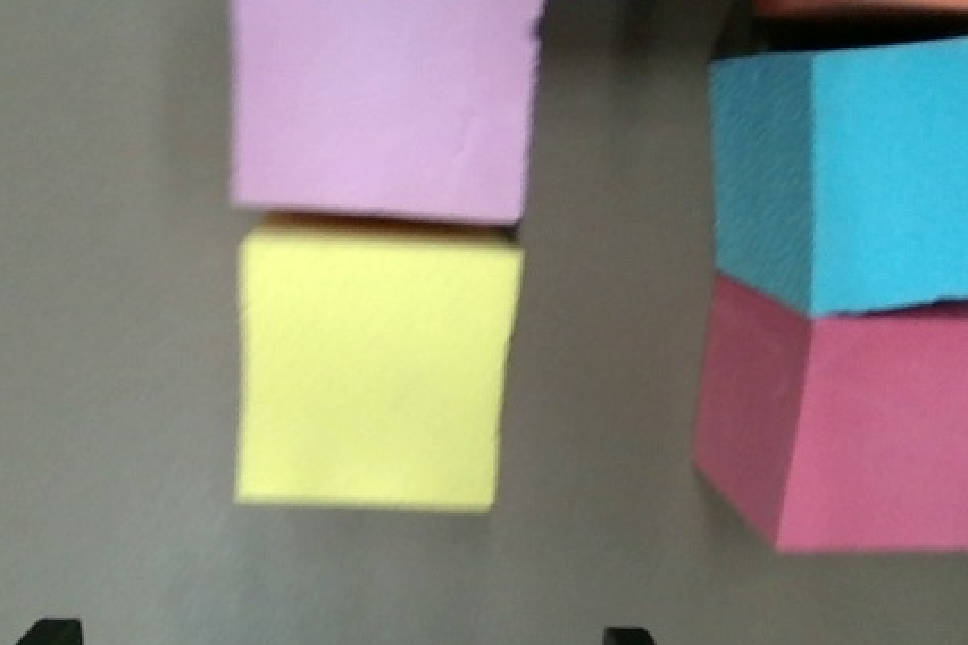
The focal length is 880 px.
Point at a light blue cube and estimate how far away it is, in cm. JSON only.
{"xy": [894, 164], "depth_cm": 19.3}
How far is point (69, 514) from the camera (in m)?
0.267
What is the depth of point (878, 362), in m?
0.205
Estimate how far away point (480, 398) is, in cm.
19.4
